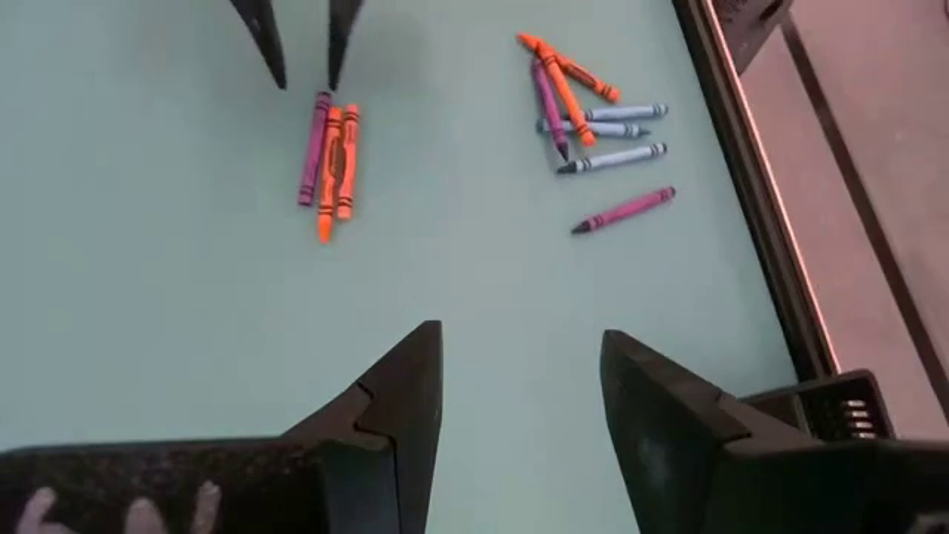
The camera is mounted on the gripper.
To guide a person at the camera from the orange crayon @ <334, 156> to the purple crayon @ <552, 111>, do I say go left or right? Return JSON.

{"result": "right"}

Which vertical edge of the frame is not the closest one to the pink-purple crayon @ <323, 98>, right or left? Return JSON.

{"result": "right"}

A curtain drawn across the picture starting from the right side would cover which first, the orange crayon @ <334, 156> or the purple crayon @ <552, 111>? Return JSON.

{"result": "the purple crayon"}

